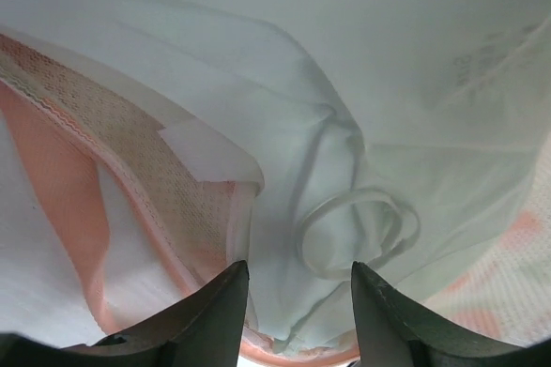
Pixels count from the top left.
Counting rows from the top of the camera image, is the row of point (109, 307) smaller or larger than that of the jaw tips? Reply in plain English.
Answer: The row number is larger for point (109, 307).
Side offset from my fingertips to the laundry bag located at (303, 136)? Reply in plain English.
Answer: My estimate is 0.002 meters to the right.
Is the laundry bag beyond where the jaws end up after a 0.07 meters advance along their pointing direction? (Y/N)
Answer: N
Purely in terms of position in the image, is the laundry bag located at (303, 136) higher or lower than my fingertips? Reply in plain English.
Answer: The laundry bag located at (303, 136) is higher in the image.
